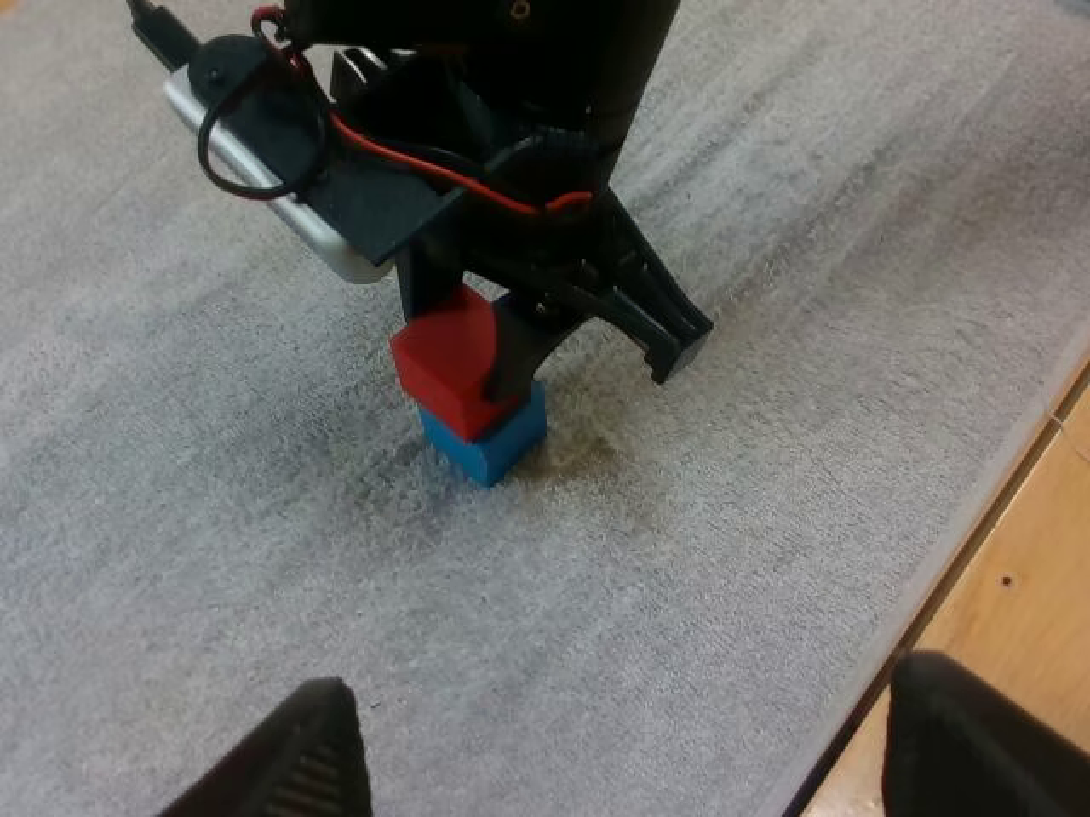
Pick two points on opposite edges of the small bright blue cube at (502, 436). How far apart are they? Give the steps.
Real span ~ 4.7 cm
Opposite edges: (438, 450), (545, 427)
Span in pixels = sqrt((545 - 438)**2 + (450 - 427)**2) = 109 px
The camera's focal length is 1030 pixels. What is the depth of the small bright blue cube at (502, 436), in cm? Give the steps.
Depth = focal length * real span / span in pixels = 1030 * 4.7 / 109 = 44.4 cm
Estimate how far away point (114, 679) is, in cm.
41.9
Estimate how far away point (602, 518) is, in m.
0.436
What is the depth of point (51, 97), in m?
0.617
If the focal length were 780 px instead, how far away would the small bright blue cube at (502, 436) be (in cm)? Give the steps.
Depth = focal length * real span / span in pixels = 780 * 4.7 / 109 = 33.6 cm
